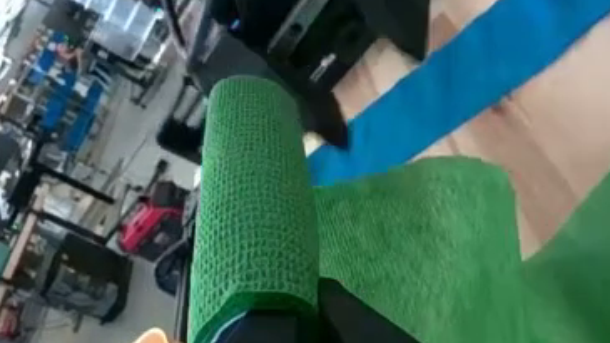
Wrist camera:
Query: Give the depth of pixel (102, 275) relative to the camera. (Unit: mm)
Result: Approx. 3601mm
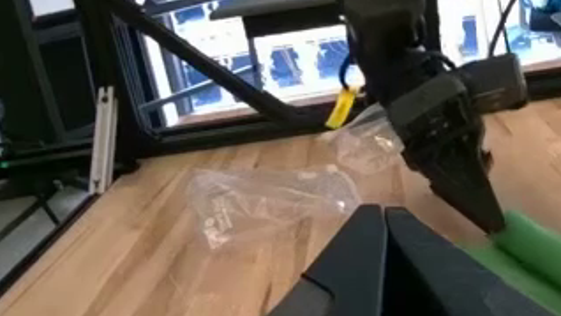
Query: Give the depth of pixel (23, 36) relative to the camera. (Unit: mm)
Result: Approx. 2771mm
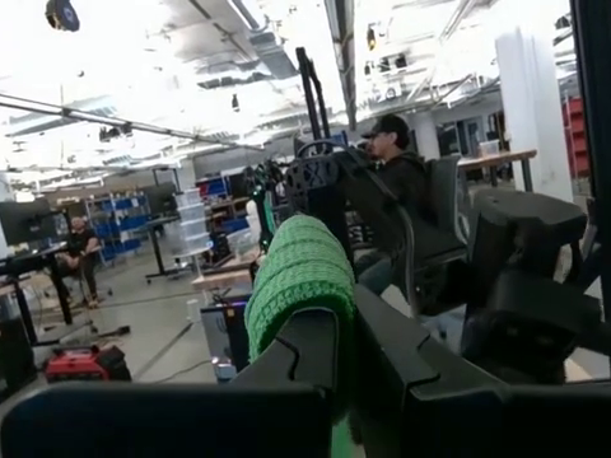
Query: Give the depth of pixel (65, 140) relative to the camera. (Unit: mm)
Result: Approx. 5007mm
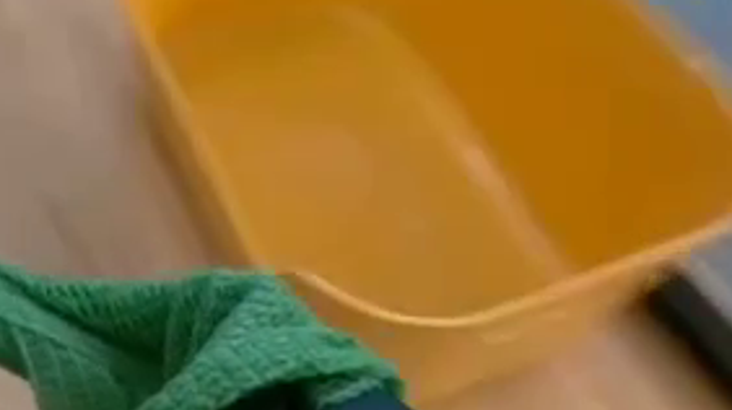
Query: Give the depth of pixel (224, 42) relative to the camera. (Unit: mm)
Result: Approx. 472mm
